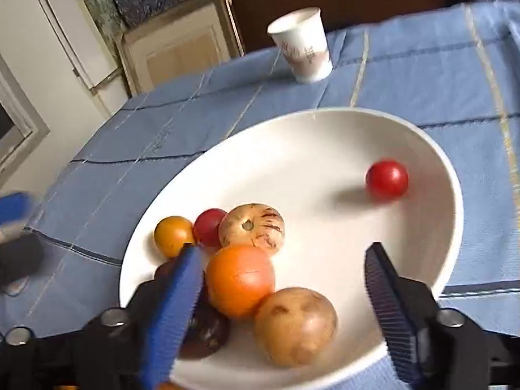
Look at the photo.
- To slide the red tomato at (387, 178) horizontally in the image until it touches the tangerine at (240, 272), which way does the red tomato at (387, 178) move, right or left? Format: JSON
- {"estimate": "left"}
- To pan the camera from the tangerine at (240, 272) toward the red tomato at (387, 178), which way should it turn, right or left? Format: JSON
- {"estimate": "right"}
